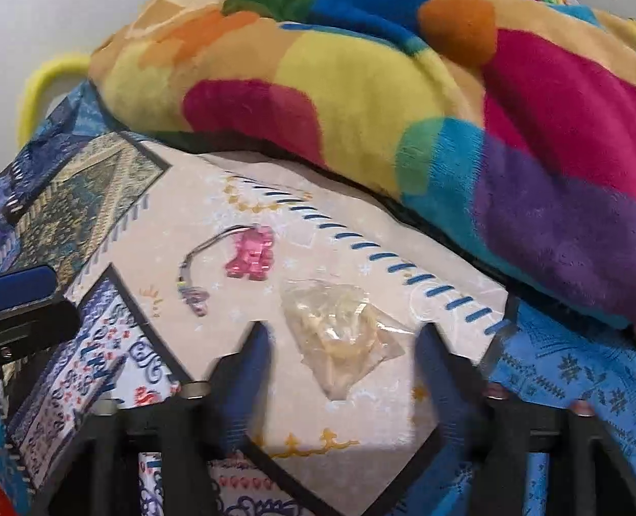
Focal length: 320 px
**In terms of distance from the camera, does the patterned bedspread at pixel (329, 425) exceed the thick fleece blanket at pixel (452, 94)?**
no

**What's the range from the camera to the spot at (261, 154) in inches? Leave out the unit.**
9.6

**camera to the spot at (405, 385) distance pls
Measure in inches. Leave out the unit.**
4.4

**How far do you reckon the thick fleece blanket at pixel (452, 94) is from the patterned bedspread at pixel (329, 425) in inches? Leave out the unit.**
7.0

